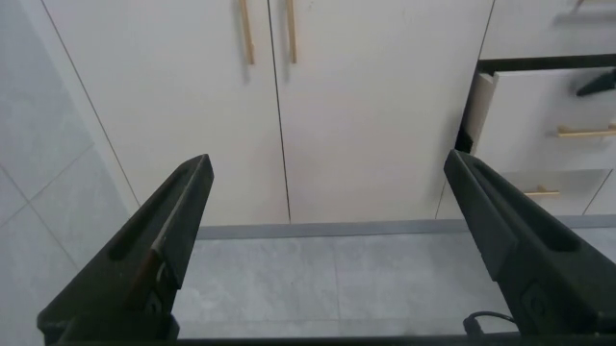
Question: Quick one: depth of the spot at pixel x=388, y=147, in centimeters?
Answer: 74.0 cm.

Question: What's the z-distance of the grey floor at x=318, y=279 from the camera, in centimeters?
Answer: Looks like 87.9 cm.

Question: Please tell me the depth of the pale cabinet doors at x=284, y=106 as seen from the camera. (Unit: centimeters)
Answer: Maybe 67.0 cm.

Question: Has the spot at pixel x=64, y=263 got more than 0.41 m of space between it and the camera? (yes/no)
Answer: Yes.

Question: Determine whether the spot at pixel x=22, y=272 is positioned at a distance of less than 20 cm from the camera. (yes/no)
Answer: No.

